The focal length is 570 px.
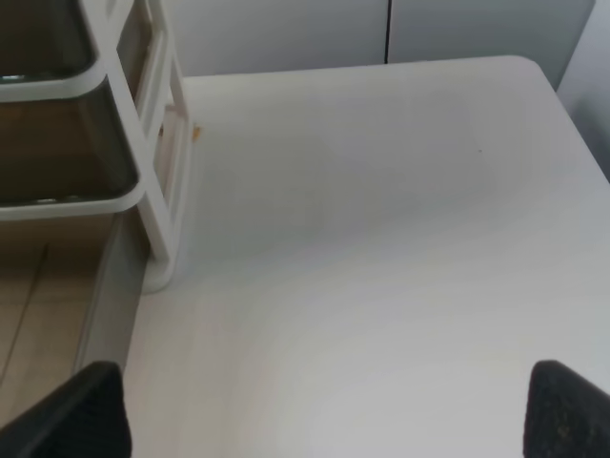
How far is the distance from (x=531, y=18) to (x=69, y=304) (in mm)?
573

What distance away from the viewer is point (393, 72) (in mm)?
610

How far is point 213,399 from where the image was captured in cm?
38.8

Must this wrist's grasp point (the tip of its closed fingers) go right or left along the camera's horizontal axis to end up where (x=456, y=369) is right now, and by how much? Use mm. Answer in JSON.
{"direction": "right", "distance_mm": 99}

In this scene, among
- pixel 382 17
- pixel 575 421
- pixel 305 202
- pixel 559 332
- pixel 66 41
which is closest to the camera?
pixel 575 421

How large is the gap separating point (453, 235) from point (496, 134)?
5.25 inches

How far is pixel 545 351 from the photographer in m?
0.40

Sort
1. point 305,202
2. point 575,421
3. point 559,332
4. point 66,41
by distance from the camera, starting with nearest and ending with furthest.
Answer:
1. point 575,421
2. point 66,41
3. point 559,332
4. point 305,202

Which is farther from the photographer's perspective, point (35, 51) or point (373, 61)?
point (373, 61)

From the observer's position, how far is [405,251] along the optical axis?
45.8 cm

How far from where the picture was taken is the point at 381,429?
0.37 meters

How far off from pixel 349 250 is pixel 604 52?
394 millimetres

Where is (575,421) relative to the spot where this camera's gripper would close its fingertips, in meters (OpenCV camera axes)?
(0.041, 0.001, -0.022)

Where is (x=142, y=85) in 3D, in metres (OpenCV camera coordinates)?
(-0.118, -0.108, 0.425)

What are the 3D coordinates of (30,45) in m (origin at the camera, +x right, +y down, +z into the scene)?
(-0.135, -0.093, 0.287)

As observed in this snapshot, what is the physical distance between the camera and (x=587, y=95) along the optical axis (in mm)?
670

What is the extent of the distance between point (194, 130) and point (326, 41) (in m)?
0.21

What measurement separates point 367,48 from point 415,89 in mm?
122

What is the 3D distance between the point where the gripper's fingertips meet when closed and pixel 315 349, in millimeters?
291

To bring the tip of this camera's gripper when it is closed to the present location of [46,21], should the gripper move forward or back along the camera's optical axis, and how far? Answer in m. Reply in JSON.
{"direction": "forward", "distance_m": 0.158}

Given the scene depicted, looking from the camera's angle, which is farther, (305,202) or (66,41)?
(305,202)

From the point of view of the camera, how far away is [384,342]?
40.7 centimetres

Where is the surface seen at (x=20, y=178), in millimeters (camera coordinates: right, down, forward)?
(-172, -33, 354)

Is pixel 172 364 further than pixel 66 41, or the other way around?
pixel 172 364

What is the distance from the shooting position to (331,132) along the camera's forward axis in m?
0.56

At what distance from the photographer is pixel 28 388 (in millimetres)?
397

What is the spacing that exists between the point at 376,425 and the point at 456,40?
483 millimetres
